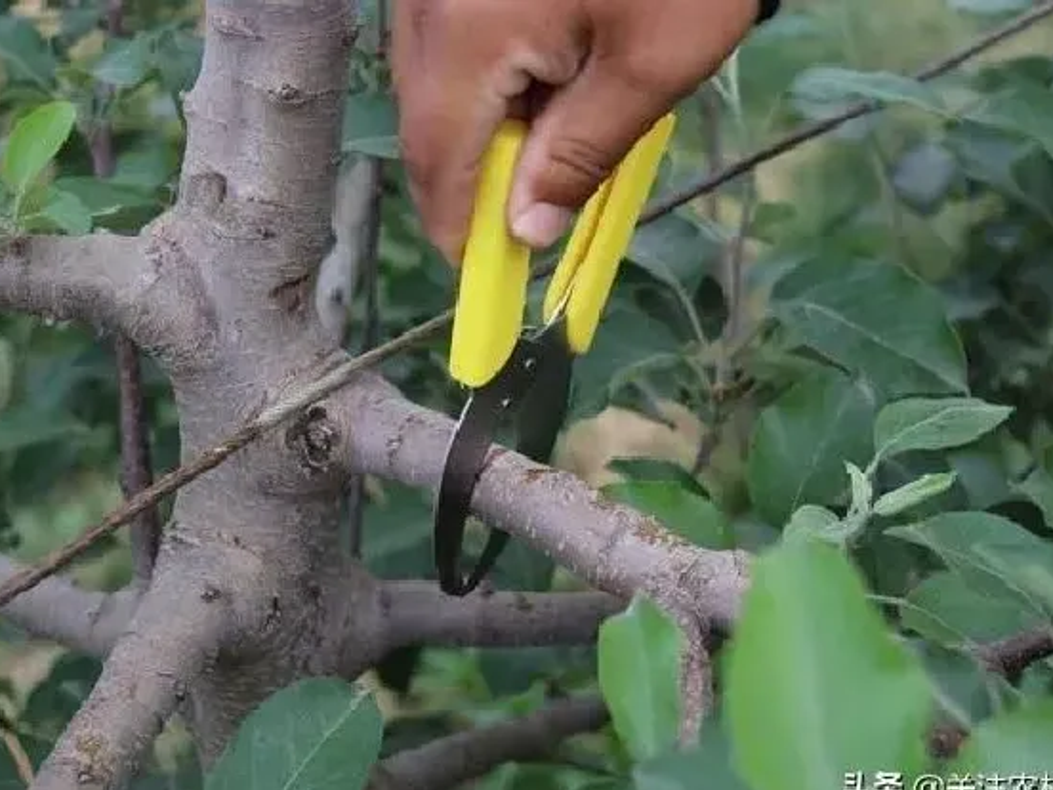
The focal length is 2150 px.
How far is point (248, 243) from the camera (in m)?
0.735
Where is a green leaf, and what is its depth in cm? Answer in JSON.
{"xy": [872, 325], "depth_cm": 87.3}
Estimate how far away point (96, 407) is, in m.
1.059
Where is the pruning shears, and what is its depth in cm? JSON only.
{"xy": [519, 350], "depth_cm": 69.2}
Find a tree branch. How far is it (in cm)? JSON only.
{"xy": [548, 510], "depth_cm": 66.4}
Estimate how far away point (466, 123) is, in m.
0.636
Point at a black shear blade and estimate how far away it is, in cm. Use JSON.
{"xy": [477, 436], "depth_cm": 68.1}
